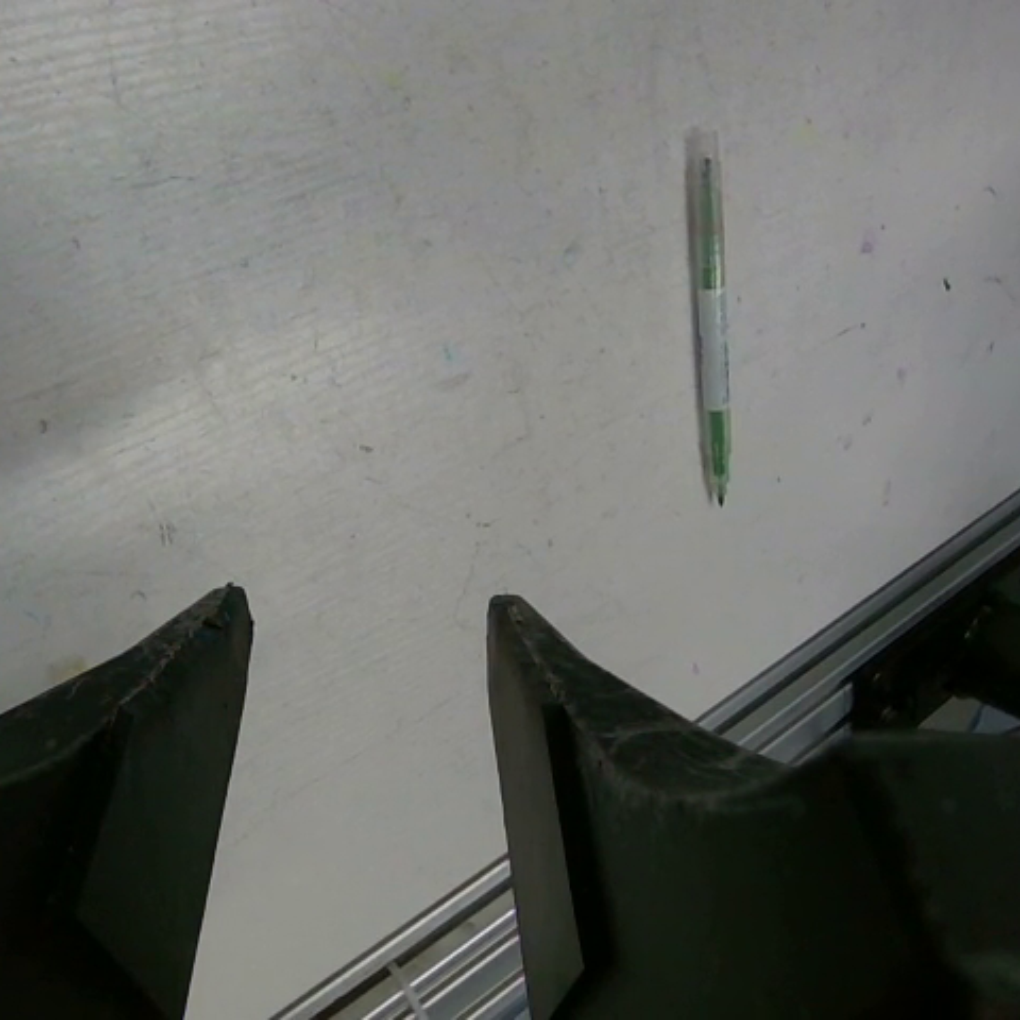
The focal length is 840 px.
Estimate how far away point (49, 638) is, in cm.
23.0
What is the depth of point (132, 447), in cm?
22.4
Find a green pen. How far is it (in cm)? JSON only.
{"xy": [715, 372], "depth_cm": 31.9}
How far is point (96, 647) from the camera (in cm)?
23.8
